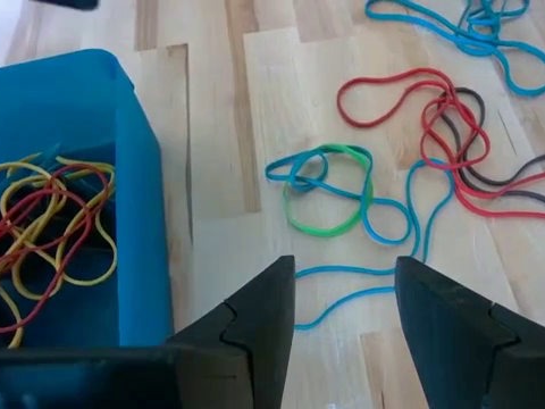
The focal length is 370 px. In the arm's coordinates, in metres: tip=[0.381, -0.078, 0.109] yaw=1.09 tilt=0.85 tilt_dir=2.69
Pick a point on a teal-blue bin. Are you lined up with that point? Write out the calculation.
Teal-blue bin: pixel (53, 106)
Spot straight below the gripper: (339, 333)
Error right in the image ≈ -0.164 m
Error up in the image ≈ 0.120 m
Image right, in the arm's axes = (cos(yaw), sin(yaw)) = (cos(1.09), sin(1.09)) = (0.462, 0.887)
Image up, in the arm's axes = (-sin(yaw), cos(yaw)) = (-0.887, 0.462)
Move = error right · image right + error up · image up = -0.164 · (0.462, 0.887) + 0.120 · (-0.887, 0.462) = (-0.182, -0.090) m
Goal = tip + move = (0.381, -0.078) + (-0.182, -0.090) = (0.199, -0.168) m
Distance to move = √((-0.182)² + (-0.090)²) = 0.203 m
Lined up (within 0.02 m)? 0.203 ≥ 0.02, so no
